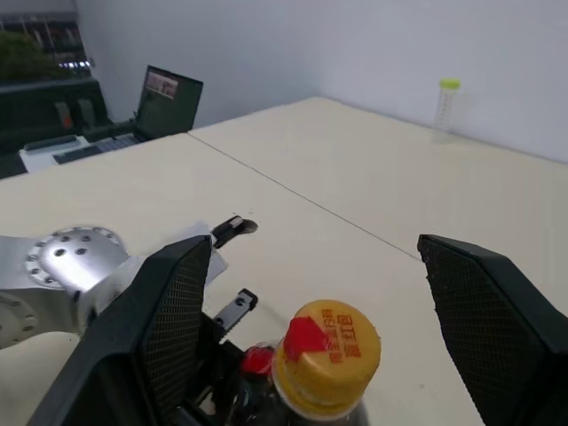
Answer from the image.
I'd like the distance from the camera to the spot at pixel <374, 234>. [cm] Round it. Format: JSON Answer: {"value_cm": 42}
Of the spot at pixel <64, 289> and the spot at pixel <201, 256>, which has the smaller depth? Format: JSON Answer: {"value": "spot at pixel <201, 256>"}
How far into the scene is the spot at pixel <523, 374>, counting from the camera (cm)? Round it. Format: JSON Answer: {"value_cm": 6}
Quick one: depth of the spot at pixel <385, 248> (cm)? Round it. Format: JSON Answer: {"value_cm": 40}
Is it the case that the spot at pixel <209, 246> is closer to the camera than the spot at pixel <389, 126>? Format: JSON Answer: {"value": true}
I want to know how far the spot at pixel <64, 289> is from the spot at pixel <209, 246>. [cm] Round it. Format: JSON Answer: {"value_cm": 14}
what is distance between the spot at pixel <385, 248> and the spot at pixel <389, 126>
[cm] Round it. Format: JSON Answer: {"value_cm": 41}
